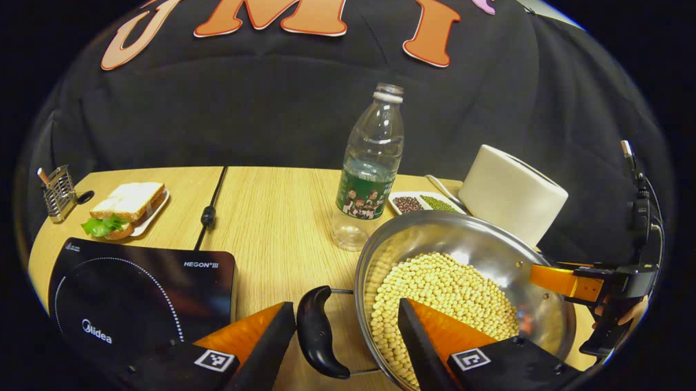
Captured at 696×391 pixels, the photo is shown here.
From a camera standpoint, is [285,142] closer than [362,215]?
No

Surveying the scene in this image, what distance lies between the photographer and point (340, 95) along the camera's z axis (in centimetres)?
45.0

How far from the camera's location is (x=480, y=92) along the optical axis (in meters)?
0.50

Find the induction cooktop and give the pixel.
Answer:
[136,295]

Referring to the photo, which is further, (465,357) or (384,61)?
(384,61)

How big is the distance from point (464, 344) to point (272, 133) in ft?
1.72

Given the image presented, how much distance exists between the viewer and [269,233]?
0.28 m

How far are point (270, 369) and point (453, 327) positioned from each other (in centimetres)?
10.2

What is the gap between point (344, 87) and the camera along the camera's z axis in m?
0.44

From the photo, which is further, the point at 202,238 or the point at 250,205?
the point at 250,205

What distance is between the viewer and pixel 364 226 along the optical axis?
27.3 cm

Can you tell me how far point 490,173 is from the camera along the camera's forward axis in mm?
368

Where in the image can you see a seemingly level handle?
[318,330]

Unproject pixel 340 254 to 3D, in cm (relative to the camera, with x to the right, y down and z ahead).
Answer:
(-0.9, 8.8, 27.6)

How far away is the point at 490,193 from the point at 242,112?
1.829ft

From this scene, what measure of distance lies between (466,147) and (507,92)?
0.952ft

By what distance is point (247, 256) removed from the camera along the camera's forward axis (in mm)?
236

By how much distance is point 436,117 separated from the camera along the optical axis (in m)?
0.54

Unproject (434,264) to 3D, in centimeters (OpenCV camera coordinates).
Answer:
(11.5, 10.1, 26.1)
